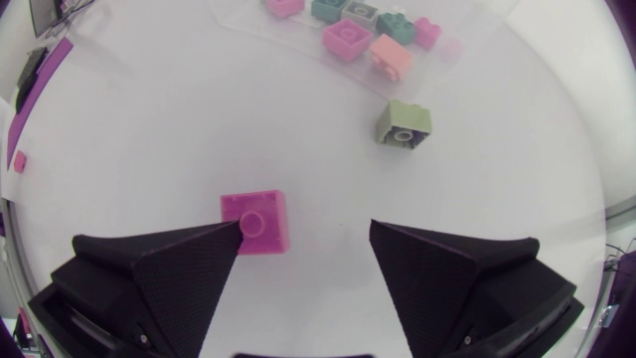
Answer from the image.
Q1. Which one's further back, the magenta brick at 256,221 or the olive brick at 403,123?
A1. the olive brick

